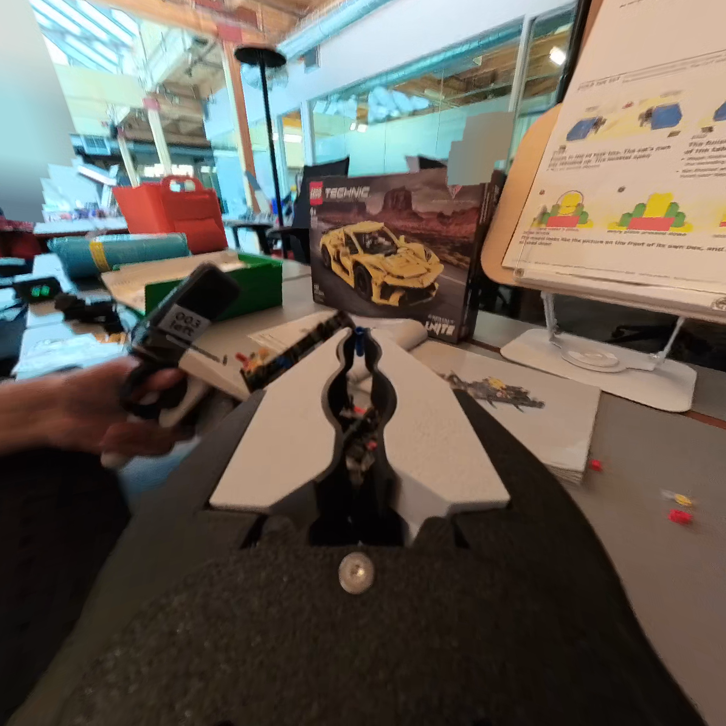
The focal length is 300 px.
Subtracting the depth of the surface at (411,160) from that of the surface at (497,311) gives 14.7 inches.
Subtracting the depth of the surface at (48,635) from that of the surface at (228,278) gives 5.8 inches.
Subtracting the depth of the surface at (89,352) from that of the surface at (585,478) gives -9.2 inches.
